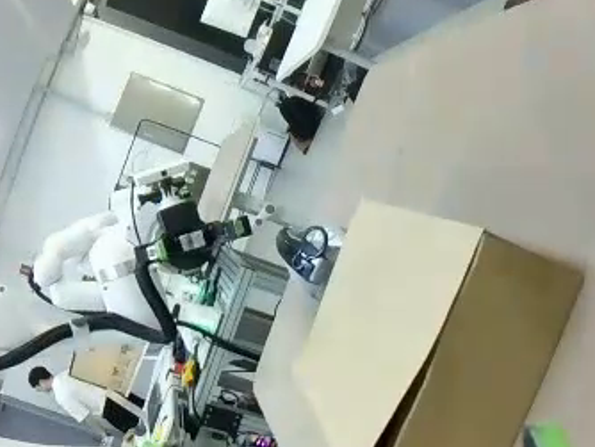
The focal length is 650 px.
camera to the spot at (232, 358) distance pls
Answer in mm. Depth: 2282 millimeters.
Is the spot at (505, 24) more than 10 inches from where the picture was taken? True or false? true
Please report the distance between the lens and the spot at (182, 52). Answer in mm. Estimated at 5910 millimeters.
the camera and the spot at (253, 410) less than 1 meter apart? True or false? false
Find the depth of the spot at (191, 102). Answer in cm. Roughly 594.2 centimeters.
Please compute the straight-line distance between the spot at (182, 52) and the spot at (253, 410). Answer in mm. They're about 4345 millimeters apart.
